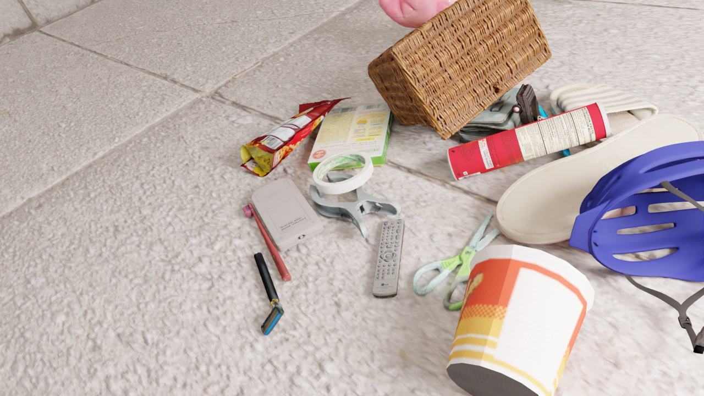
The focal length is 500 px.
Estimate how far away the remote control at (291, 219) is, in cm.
78.8
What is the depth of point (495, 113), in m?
0.807
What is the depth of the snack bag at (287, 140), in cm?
91.8
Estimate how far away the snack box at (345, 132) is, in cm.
90.1
